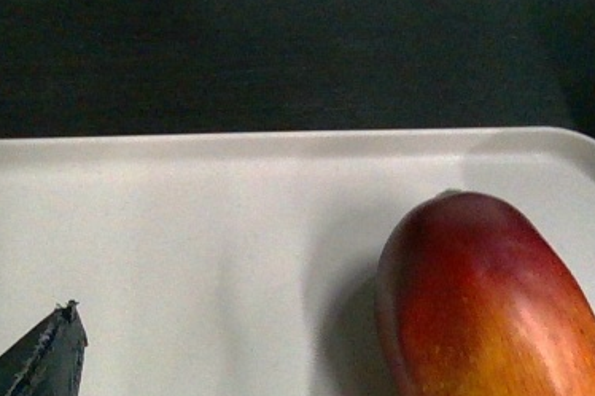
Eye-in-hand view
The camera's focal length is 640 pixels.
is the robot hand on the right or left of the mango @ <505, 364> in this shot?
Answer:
left
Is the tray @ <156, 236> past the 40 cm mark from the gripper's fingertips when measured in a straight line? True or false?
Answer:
false
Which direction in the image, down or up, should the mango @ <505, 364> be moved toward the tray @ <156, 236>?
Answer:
up
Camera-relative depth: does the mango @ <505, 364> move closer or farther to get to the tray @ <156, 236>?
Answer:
farther
